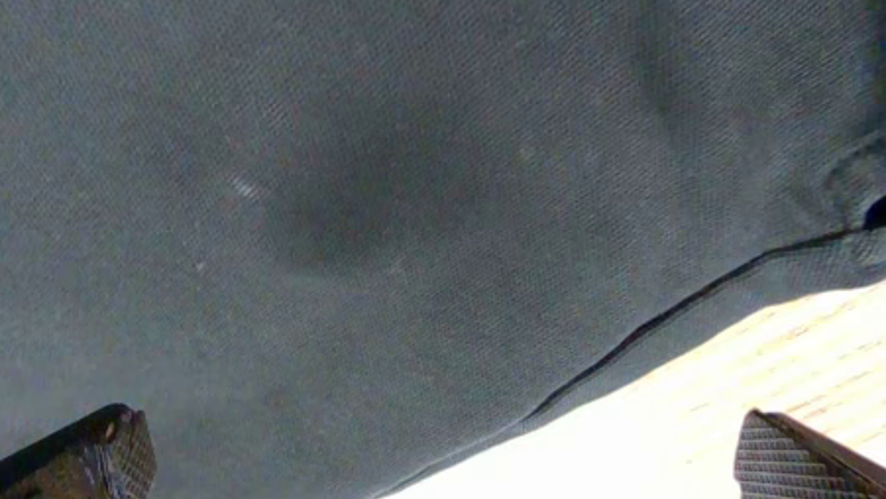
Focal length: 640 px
**Quick one: fingertip distance to the black fabric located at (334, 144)?
A. 11.1 cm
B. 5.1 cm**
B.

